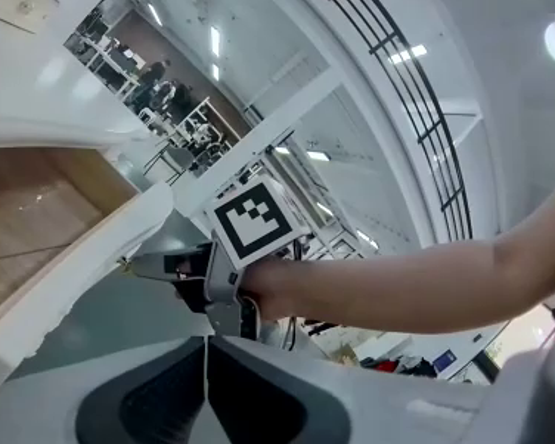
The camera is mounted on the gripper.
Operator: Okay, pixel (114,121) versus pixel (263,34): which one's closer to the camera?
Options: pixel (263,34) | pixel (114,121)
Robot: pixel (114,121)
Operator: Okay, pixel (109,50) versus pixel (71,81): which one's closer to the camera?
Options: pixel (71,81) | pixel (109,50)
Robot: pixel (71,81)
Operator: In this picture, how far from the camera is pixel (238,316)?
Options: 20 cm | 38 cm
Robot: 20 cm
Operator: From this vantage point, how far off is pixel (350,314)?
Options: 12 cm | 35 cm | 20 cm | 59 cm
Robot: 20 cm
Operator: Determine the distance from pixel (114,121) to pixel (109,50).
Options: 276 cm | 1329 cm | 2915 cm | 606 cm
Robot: 606 cm
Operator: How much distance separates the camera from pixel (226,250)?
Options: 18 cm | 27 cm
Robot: 18 cm
